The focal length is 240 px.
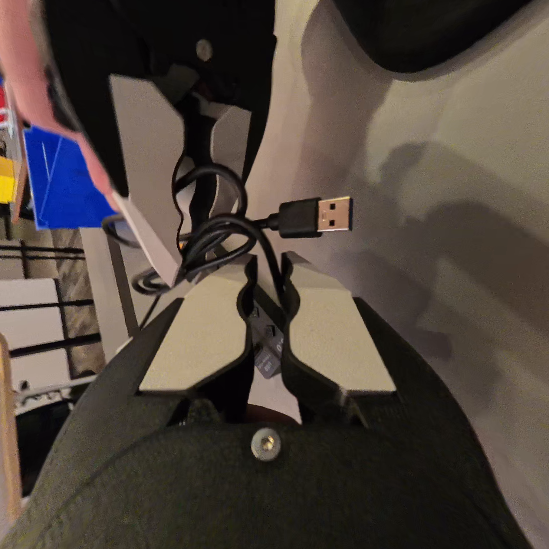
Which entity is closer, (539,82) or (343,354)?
(343,354)

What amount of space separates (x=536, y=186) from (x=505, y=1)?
8.8 cm

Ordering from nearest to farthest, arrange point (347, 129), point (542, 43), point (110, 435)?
point (110, 435) → point (542, 43) → point (347, 129)

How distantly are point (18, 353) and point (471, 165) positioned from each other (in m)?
2.09

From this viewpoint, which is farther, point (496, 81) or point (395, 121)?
point (395, 121)

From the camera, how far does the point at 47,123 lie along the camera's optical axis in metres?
0.10

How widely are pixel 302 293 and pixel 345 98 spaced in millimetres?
162

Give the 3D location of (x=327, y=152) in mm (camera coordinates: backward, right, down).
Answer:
(-186, 41, -93)

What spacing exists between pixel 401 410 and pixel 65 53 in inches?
5.13

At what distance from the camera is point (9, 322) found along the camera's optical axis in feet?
10.70

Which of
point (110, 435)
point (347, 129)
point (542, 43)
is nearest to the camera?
point (110, 435)

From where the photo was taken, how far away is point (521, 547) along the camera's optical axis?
0.04m

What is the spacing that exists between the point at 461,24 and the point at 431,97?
3.0cm

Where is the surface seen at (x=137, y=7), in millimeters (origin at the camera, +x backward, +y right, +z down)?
(-72, -40, -79)

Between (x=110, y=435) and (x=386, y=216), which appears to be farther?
(x=386, y=216)

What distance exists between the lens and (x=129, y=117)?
0.09 m

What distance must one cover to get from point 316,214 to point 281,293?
0.04 metres

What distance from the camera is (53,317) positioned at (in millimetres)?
3676

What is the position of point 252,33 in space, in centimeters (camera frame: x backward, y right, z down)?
(-10.0, -0.9, -9.9)

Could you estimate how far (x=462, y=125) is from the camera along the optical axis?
0.451 ft

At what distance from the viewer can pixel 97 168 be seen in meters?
0.11

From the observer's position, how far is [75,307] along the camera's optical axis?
345.5 centimetres

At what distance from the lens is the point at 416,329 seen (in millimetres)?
155
